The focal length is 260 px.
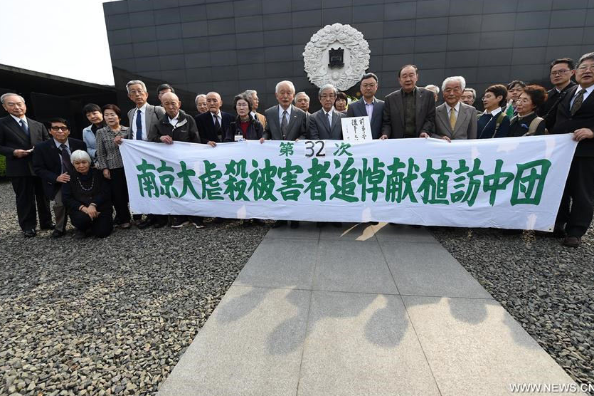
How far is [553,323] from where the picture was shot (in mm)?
1900

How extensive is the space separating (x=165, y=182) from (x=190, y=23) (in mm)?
15196

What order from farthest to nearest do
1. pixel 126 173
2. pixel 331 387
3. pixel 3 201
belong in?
pixel 3 201 > pixel 126 173 > pixel 331 387

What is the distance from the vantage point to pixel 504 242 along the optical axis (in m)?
3.20

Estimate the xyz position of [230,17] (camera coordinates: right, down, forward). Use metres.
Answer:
(-3.68, -9.97, 14.39)

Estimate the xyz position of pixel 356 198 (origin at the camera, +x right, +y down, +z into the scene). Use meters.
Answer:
(0.78, 0.00, 3.46)

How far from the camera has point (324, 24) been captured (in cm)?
1340

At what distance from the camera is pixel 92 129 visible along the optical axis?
444 cm

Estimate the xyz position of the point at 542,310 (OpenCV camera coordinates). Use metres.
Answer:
(1.90, 0.86, 2.05)

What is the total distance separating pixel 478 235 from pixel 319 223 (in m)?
2.07

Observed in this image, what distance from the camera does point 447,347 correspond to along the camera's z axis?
5.58 feet

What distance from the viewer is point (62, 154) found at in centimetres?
381

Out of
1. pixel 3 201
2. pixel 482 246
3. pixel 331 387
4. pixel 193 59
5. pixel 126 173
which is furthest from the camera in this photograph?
pixel 193 59

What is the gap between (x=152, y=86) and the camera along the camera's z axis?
15944mm

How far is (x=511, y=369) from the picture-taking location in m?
1.54

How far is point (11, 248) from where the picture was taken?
3.54 m

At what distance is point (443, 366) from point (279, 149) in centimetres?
279

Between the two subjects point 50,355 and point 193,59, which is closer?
point 50,355

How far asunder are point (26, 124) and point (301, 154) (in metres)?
4.19

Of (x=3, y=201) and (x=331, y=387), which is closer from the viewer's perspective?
(x=331, y=387)

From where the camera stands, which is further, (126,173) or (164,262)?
(126,173)

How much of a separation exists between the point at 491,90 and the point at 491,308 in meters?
3.23

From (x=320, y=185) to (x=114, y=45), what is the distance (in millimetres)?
19185
